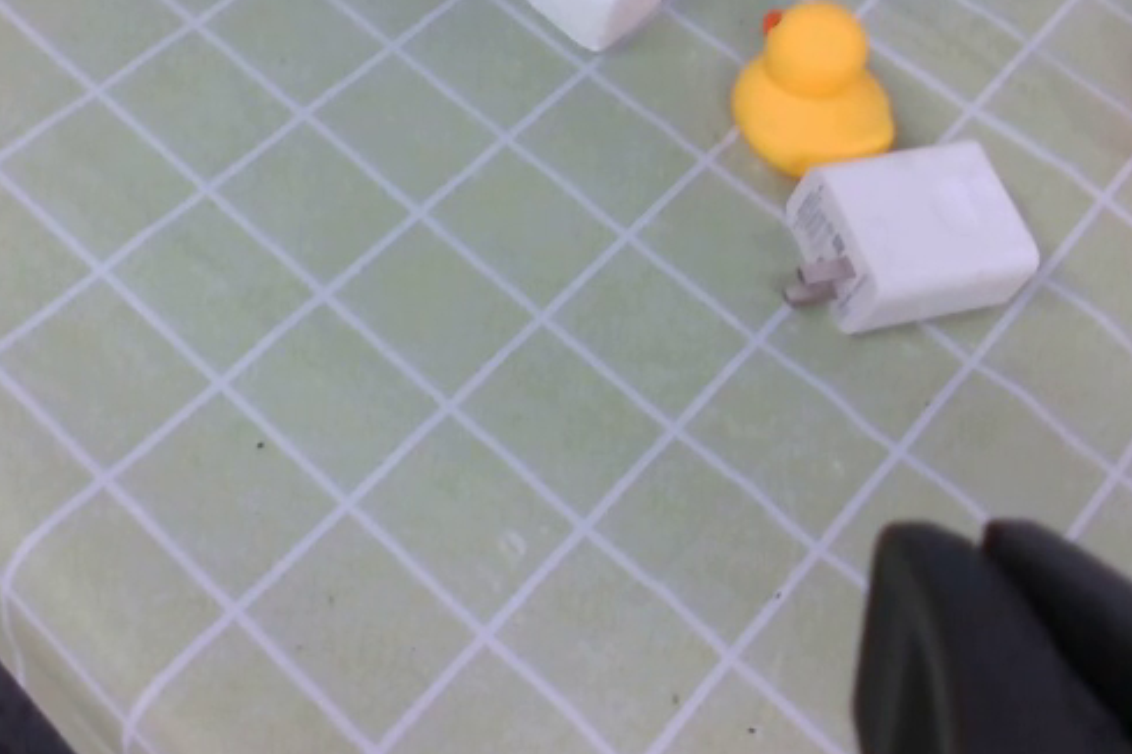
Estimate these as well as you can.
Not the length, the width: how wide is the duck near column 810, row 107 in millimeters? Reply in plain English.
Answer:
43 mm wide.
